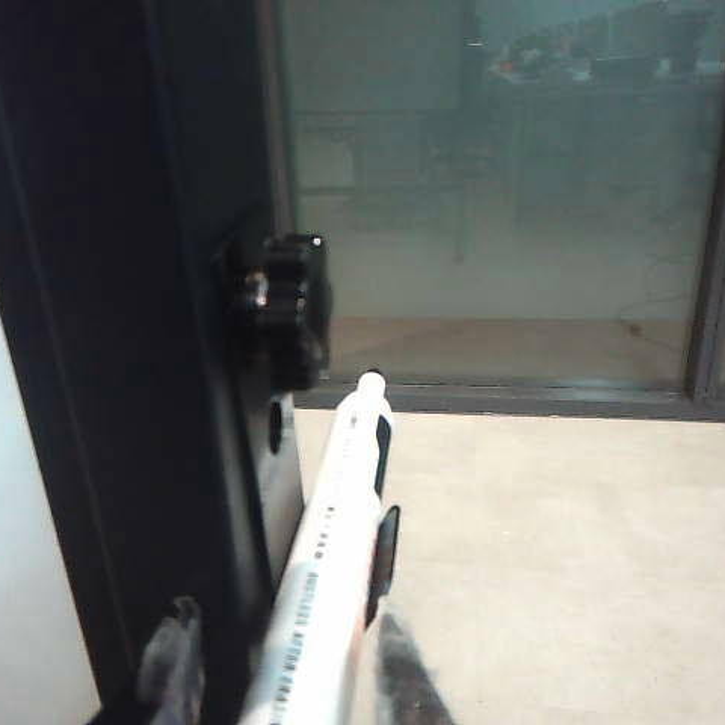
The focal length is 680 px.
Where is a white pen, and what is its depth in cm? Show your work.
Location: (328, 559)
Opposite edges: (295, 543), (394, 573)
Apparent size = sqrt((394 - 295)^2 + (573 - 543)^2) = 103 px
Real size ≈ 1.8 cm
Distance = focal length * real size / apparent size = 680 * 1.8 / 103 = 11.9 cm
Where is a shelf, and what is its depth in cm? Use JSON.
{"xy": [283, 301], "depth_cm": 9.1}
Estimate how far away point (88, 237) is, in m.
0.082
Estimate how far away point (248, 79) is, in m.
0.096
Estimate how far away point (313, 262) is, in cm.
9.5
